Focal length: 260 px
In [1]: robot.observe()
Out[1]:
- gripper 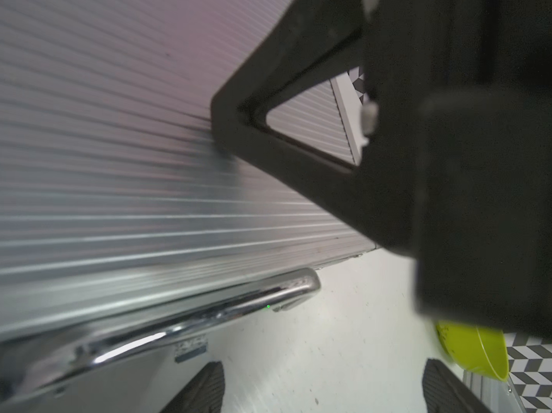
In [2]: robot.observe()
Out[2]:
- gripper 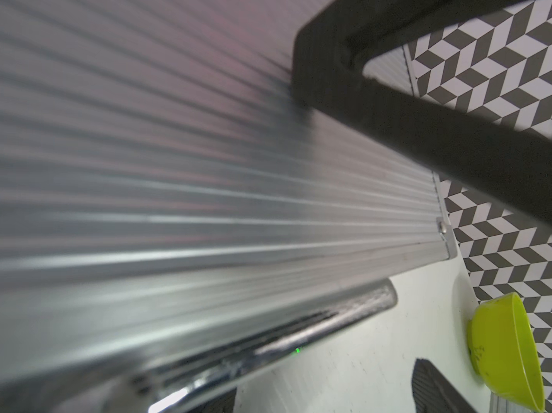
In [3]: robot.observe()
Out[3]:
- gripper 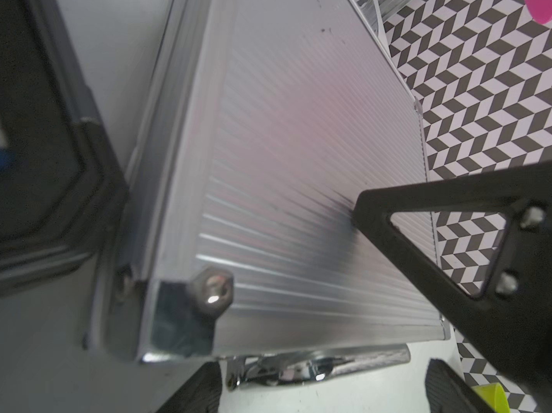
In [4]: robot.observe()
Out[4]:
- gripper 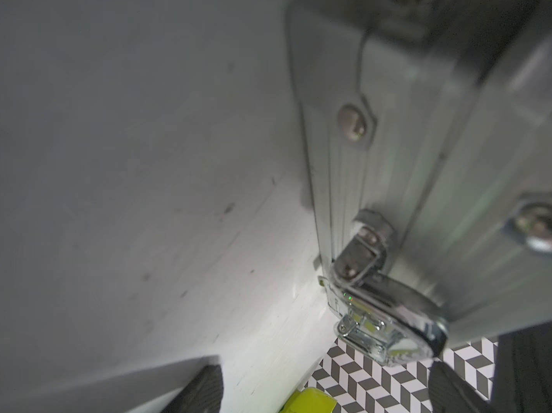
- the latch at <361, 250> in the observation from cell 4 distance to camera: 6.0 centimeters
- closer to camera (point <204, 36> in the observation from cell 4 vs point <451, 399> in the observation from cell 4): point <204, 36> in the observation from cell 4
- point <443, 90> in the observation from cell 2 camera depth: 38.3 centimeters
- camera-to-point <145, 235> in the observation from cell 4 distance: 4.6 centimeters
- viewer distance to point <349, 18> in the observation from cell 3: 17.1 centimeters
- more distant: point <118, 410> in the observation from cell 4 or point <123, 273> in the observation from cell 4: point <118, 410> in the observation from cell 4
